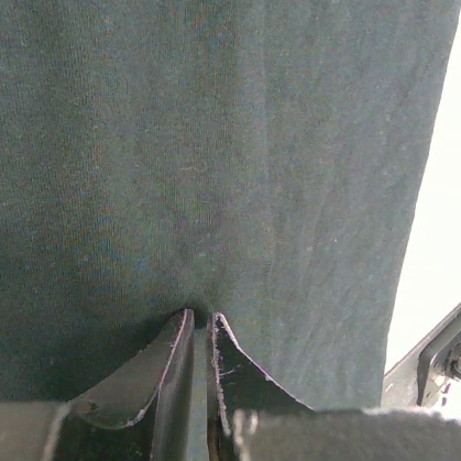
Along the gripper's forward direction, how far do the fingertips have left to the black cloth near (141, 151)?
1.2cm
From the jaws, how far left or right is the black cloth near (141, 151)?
left: 1.3cm
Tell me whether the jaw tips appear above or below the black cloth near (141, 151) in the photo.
below
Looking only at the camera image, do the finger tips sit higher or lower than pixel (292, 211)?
lower
